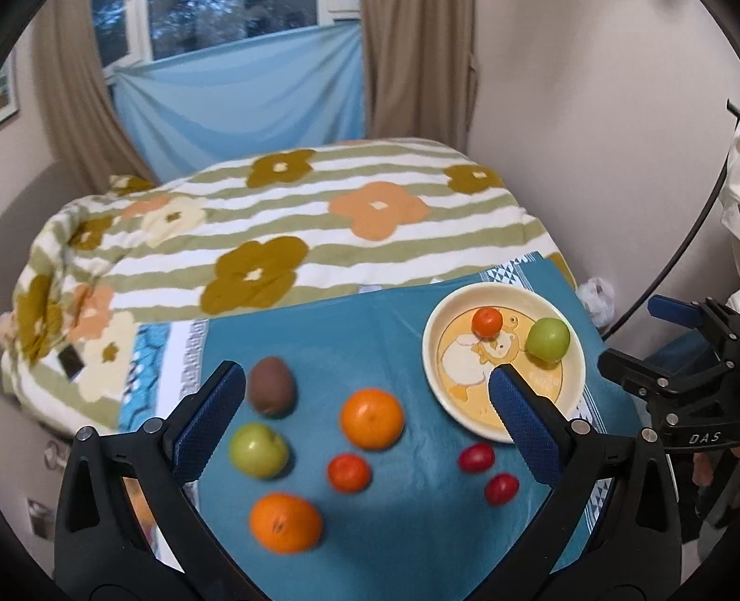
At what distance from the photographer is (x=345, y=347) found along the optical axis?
32.9 cm

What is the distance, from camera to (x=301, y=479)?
234 millimetres

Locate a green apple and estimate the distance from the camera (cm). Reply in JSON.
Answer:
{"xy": [548, 339], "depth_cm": 26.9}

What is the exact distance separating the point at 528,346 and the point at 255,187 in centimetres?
96.7

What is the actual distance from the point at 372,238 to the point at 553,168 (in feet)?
2.31

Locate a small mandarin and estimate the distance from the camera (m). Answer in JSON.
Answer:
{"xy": [487, 322], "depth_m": 0.308}

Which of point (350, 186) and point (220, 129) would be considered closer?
point (350, 186)

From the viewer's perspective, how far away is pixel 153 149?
103.7cm

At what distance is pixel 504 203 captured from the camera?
78.3 centimetres

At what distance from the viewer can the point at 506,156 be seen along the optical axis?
101.1 centimetres

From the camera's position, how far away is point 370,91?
1097mm

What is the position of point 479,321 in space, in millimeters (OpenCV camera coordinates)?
(124, 25, 314)

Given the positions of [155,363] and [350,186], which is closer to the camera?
[155,363]

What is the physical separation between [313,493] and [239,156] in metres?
1.51

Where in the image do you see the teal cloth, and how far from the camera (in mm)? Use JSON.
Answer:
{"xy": [361, 332], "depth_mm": 342}

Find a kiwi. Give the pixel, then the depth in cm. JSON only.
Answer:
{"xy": [271, 385], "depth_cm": 26.3}

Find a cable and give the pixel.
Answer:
(690, 239)

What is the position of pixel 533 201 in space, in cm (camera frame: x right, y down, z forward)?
(63.5, -37.3, 94.4)

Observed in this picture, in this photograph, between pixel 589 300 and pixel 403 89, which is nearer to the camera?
pixel 589 300

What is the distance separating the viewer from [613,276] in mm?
653

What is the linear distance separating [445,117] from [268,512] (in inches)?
61.65

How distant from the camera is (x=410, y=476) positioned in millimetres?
236
